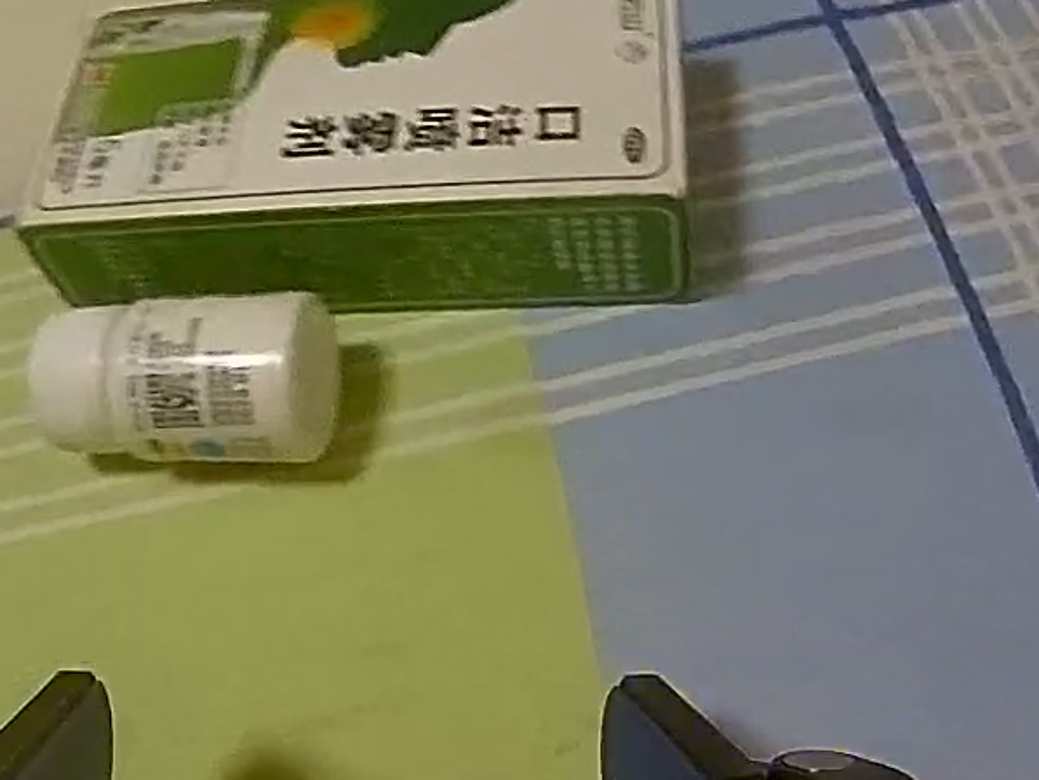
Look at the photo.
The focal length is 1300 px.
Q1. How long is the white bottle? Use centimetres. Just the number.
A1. 5.1

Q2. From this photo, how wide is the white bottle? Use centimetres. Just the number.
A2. 2.6

